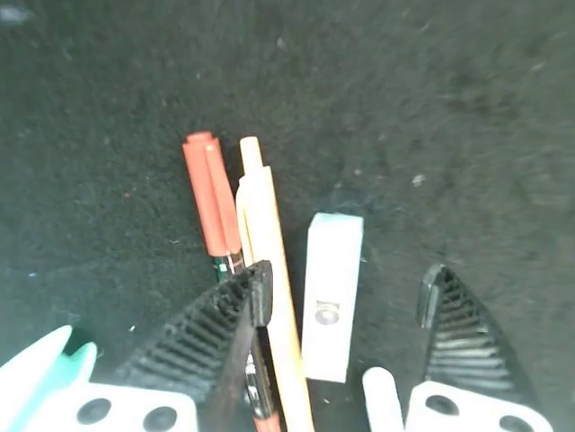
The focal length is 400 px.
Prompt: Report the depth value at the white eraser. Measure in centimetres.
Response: approx. 15 cm

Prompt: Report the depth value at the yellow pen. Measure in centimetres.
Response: approx. 14 cm

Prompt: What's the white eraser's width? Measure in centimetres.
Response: approx. 2 cm

